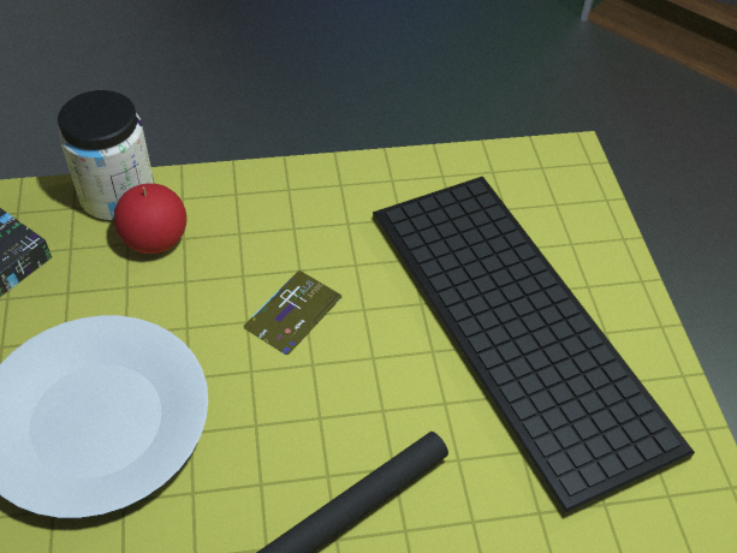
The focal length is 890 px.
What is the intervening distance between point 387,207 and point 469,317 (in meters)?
0.157

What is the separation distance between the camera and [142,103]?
6.653ft

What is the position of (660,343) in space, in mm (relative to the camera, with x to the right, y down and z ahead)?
(274, 63, 836)

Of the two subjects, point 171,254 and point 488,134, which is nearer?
point 171,254

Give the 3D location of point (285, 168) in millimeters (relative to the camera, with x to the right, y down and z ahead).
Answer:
(-90, -116, 964)

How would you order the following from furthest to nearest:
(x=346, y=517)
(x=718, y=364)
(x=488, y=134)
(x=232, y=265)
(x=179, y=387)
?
(x=488, y=134)
(x=718, y=364)
(x=232, y=265)
(x=179, y=387)
(x=346, y=517)

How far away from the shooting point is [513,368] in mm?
793

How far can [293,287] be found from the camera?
0.861 metres

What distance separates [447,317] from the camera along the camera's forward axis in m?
0.829

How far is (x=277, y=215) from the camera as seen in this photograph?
920mm

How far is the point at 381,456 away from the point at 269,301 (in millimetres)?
193

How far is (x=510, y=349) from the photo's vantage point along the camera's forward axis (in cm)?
80.5

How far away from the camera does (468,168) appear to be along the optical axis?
973mm

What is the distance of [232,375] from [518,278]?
28.6 centimetres

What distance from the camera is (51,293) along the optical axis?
0.848m

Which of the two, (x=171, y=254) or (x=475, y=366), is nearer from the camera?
(x=475, y=366)

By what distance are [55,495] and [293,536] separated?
19.5 cm
